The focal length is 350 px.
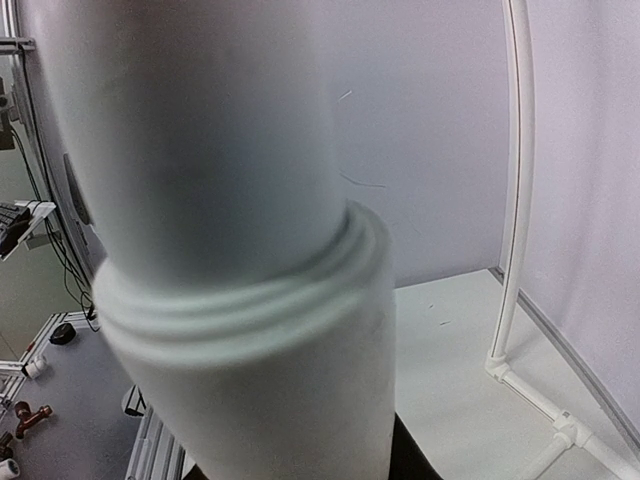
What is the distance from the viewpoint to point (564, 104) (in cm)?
48.4

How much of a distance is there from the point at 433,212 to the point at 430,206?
18mm

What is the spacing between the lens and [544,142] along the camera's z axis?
57.4cm

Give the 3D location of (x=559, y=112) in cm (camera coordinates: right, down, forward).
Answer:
(46.6, -24.2, 50.4)

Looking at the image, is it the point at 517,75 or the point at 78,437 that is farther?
the point at 78,437

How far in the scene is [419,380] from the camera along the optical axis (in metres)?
0.56

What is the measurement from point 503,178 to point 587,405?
54.9 centimetres

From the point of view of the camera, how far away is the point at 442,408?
49.3 cm

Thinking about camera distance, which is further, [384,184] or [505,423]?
[384,184]

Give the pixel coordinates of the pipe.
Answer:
[230,249]

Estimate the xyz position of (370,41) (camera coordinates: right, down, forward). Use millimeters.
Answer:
(113, -390, 591)

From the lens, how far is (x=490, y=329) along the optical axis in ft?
2.07

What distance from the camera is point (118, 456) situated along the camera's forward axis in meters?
0.45

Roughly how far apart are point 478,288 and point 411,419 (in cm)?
40.3

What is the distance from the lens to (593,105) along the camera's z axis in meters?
0.41

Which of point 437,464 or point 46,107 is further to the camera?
point 46,107

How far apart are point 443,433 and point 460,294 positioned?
37.7 centimetres

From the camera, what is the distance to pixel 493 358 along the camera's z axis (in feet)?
1.69
